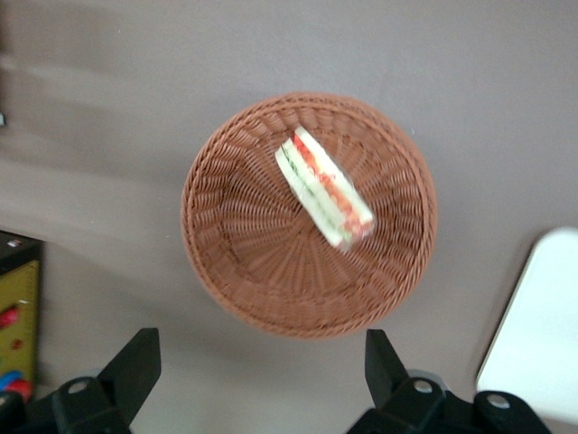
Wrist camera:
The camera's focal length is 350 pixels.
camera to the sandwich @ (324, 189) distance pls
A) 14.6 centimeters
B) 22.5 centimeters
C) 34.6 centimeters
C) 34.6 centimeters

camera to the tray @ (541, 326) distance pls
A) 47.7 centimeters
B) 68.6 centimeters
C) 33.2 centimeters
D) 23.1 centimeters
A) 47.7 centimeters

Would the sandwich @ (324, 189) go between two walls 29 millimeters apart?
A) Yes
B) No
B) No

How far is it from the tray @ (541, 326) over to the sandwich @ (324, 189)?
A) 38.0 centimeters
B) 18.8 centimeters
A) 38.0 centimeters

